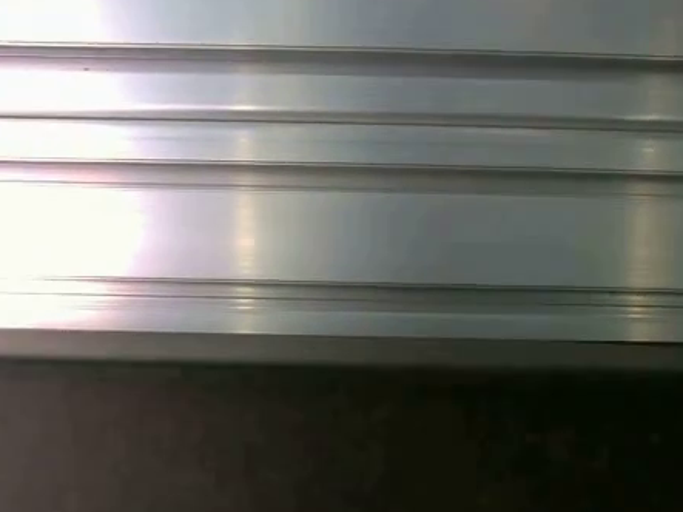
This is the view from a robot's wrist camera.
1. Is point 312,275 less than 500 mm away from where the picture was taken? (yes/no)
Yes
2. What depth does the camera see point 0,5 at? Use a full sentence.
Judging by eye, point 0,5 is 230 mm from the camera.
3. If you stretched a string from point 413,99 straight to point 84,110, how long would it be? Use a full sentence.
The real-world distance between point 413,99 and point 84,110 is approximately 115 mm.
